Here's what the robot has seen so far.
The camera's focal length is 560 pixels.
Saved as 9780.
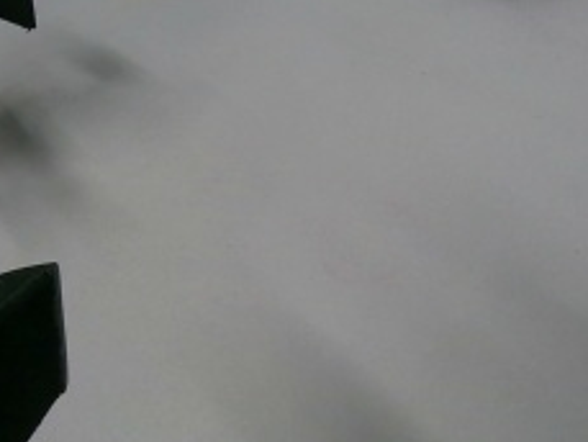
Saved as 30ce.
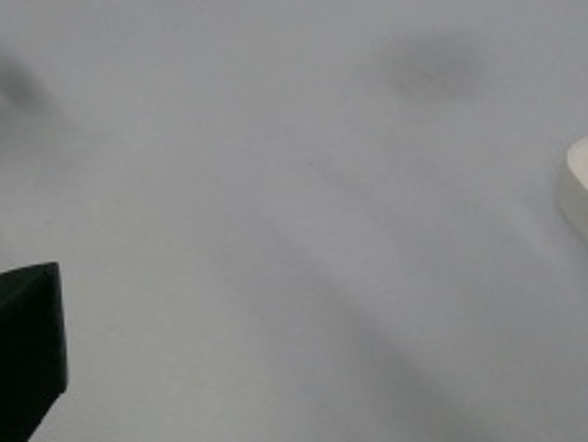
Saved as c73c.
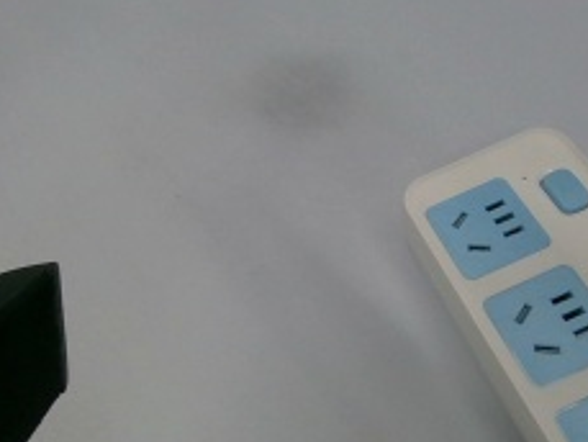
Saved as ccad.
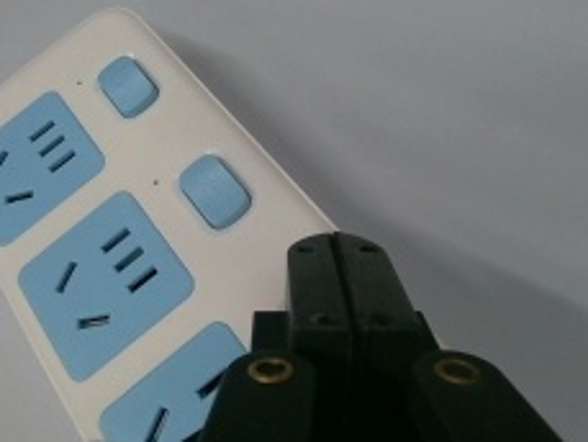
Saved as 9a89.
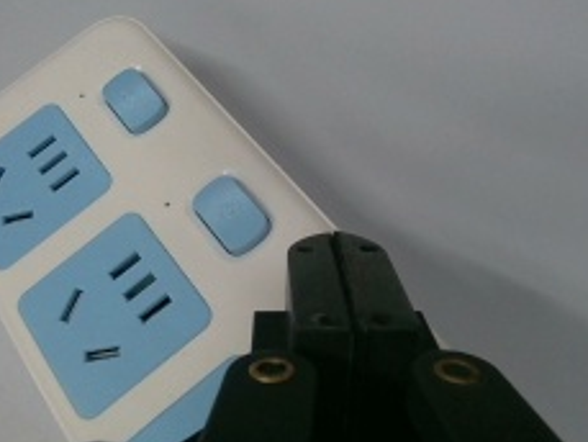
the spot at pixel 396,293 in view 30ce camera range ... 0.236 m
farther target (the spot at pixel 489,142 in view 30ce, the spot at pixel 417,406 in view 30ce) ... the spot at pixel 489,142 in view 30ce
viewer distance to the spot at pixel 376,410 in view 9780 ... 0.177 m
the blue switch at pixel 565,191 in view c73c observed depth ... 0.210 m
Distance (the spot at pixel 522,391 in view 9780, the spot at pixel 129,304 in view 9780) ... 0.156 m
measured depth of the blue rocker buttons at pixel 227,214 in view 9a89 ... 0.121 m
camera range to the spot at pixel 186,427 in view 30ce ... 0.224 m
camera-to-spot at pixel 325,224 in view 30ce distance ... 0.263 m
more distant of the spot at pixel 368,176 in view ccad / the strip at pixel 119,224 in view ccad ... the spot at pixel 368,176 in view ccad
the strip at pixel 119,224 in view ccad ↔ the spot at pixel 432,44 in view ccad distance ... 0.104 m
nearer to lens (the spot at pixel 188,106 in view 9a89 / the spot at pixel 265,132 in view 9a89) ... the spot at pixel 188,106 in view 9a89
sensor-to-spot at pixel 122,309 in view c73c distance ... 0.254 m
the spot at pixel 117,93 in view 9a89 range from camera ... 0.138 m
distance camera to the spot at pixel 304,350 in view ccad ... 0.075 m
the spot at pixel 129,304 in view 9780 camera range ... 0.237 m
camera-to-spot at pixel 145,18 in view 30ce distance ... 0.384 m
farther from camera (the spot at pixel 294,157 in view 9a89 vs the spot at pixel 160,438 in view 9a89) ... the spot at pixel 294,157 in view 9a89
